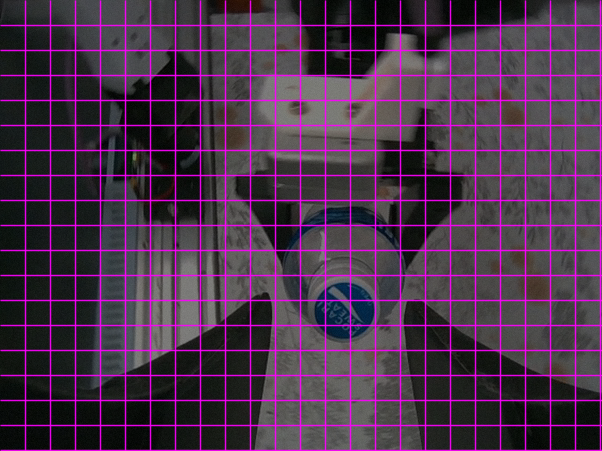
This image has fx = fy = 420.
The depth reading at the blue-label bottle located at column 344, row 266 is eighteen centimetres.
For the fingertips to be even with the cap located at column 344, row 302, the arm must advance one centimetre.
